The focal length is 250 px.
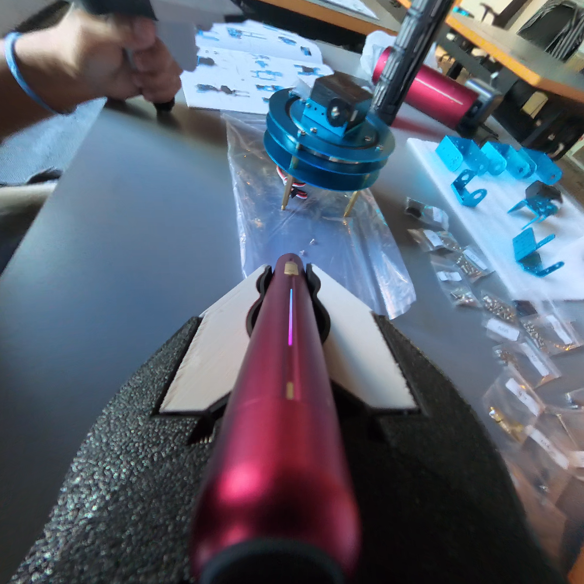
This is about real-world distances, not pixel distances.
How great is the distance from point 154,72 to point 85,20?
0.179 ft

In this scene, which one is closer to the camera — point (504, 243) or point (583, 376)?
point (583, 376)

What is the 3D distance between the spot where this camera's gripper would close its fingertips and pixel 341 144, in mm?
123

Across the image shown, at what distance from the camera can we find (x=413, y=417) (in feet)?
0.20

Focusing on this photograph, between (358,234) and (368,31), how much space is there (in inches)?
41.77

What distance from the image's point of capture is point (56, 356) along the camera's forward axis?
0.14 meters

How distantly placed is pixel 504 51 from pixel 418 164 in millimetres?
1530

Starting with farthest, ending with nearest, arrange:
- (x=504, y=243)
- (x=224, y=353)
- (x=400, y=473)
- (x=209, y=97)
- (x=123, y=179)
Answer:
(x=209, y=97) > (x=504, y=243) > (x=123, y=179) > (x=224, y=353) > (x=400, y=473)

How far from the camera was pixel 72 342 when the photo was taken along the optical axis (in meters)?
0.15

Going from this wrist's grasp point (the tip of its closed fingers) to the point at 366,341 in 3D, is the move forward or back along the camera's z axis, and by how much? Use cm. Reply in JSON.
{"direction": "back", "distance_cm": 6.9}

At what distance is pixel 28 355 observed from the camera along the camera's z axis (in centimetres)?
14.2

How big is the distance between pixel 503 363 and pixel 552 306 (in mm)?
122

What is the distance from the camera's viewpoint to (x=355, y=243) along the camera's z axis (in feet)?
0.82

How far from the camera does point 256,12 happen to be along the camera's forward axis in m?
0.82

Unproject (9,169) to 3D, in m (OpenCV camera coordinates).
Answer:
(-1.279, -0.556, 1.109)

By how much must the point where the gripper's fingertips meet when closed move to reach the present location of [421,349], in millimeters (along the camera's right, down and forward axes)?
(108, 63, 52)

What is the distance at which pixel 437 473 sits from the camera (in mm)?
50

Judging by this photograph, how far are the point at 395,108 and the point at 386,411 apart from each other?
0.51 m

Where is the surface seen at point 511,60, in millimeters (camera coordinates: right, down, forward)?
(1019, -1077, 1139)

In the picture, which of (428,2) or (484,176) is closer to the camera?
(428,2)

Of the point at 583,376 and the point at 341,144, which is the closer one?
the point at 341,144

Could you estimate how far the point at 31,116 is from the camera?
10.96 inches

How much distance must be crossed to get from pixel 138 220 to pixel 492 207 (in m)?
0.45

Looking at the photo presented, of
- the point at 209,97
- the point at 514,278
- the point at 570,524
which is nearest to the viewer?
the point at 570,524

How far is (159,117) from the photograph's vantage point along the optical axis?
0.29 m

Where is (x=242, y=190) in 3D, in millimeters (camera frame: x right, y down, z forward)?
(-51, -106, 256)

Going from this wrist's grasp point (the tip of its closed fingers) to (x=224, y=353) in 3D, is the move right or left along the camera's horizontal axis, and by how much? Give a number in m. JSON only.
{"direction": "left", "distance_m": 0.021}
